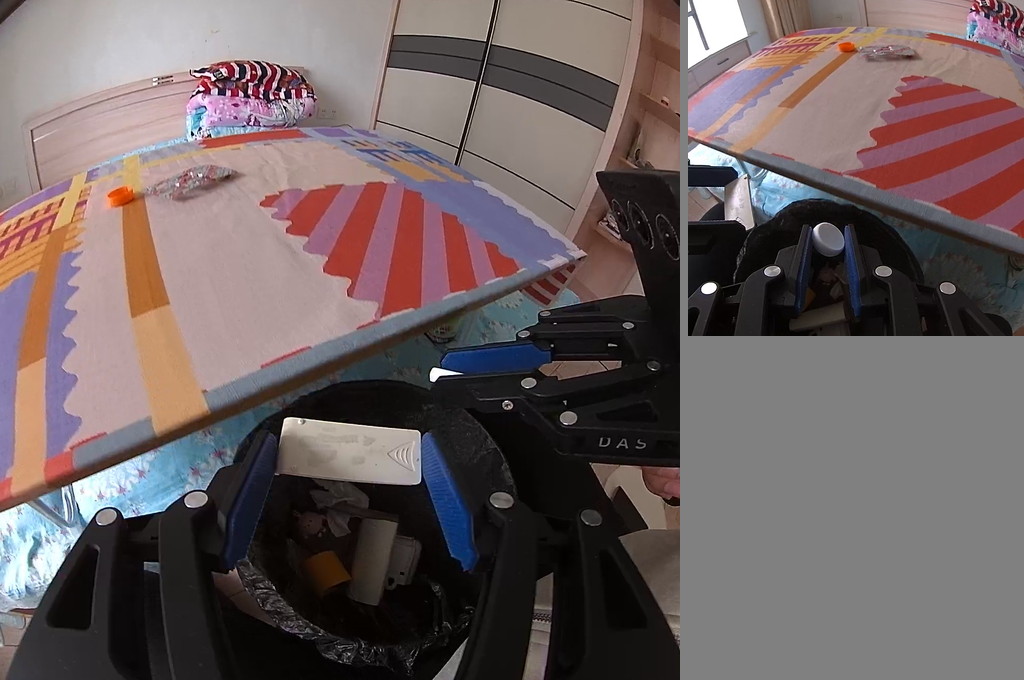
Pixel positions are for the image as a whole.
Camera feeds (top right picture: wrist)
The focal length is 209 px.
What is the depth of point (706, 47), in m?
1.569
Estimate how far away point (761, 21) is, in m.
1.338
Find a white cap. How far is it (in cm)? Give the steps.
Position in the image: (827, 239)
Edge pixels: (828, 222), (828, 257)
Size in the image = 257 - 222 = 35 px
Physical size ~ 2.1 cm
Distance = focal length * physical size / size in the image = 209 * 2.1 / 35 = 12.5 cm
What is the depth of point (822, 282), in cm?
35.0
